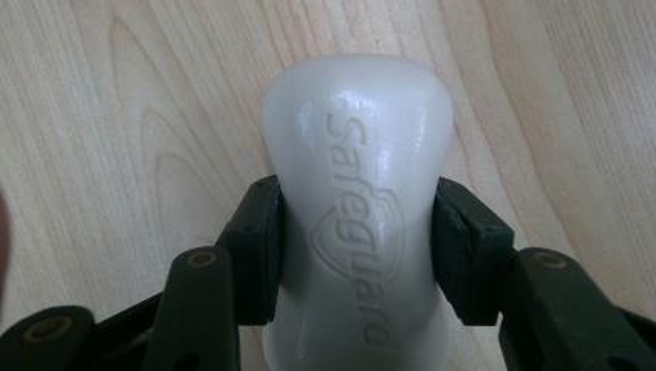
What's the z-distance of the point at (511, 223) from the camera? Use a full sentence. The camera sees the point at (511, 223) at a depth of 11 centimetres.
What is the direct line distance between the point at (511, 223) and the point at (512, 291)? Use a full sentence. Taking depth into account, the point at (511, 223) and the point at (512, 291) are 5 centimetres apart.
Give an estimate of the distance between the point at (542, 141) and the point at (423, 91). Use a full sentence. Going straight from the point at (542, 141) to the point at (423, 91) covers 6 centimetres.
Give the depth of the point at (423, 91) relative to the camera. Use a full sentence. From the lens, the point at (423, 91) is about 8 centimetres away.
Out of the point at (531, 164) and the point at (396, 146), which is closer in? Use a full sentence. In the depth comparison of the point at (531, 164) and the point at (396, 146), the closer one is the point at (396, 146).
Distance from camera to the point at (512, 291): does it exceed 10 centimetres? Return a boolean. False
